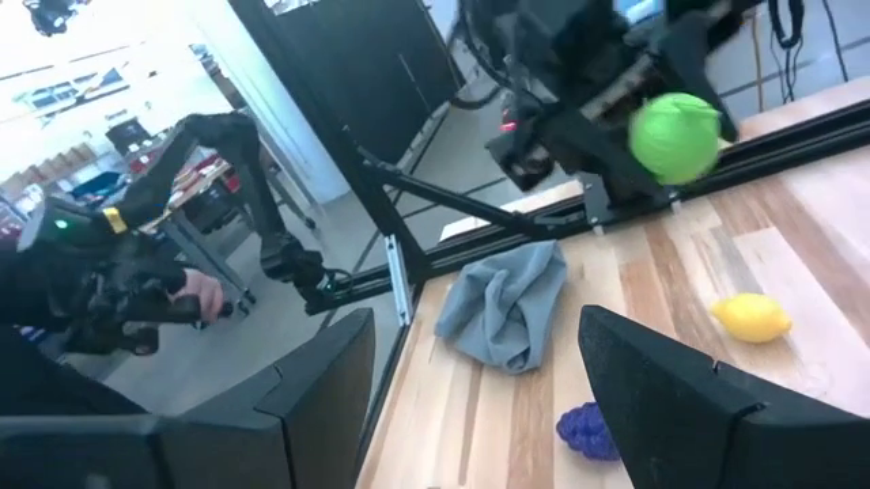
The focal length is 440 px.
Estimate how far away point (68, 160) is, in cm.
386.6
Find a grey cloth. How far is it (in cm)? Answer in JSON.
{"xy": [499, 304], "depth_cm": 54.1}
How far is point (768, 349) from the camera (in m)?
0.393
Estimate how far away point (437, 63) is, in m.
5.009
